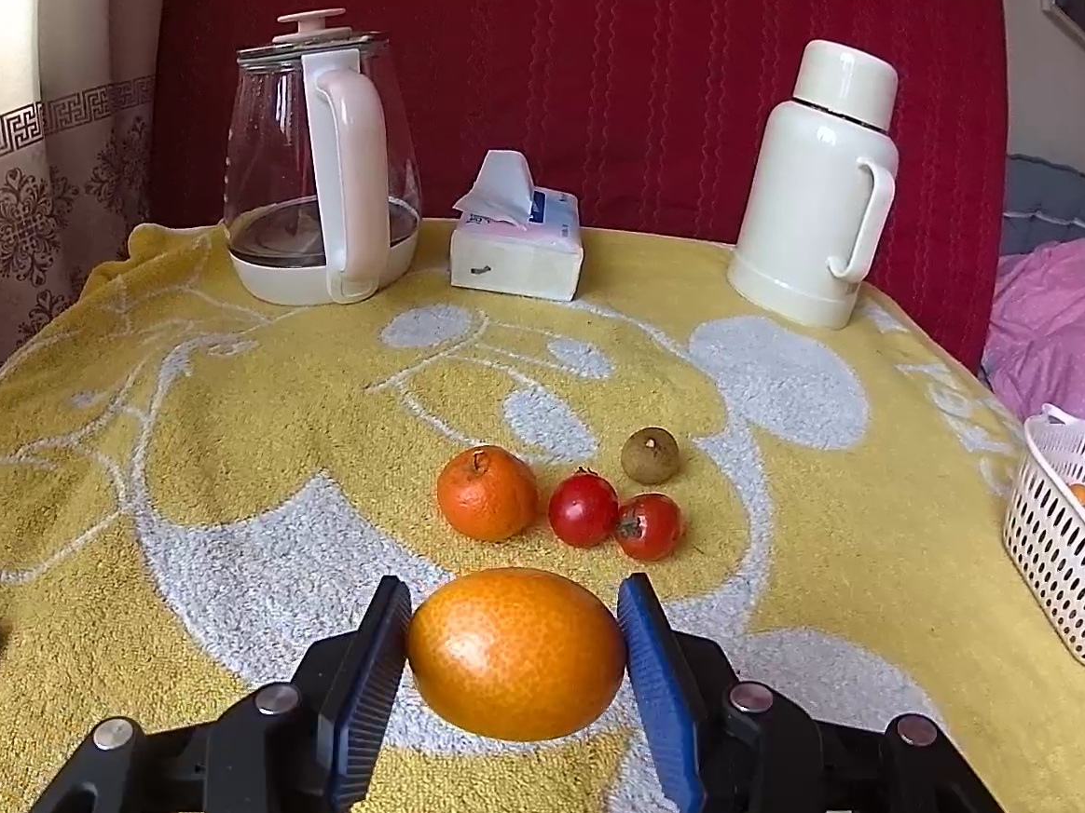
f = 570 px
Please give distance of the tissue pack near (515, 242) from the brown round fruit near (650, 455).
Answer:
8.0 inches
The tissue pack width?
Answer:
3.5 inches
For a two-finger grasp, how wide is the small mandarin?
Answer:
1.6 inches
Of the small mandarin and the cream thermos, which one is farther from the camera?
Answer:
The cream thermos
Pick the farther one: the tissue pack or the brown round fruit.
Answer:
The tissue pack
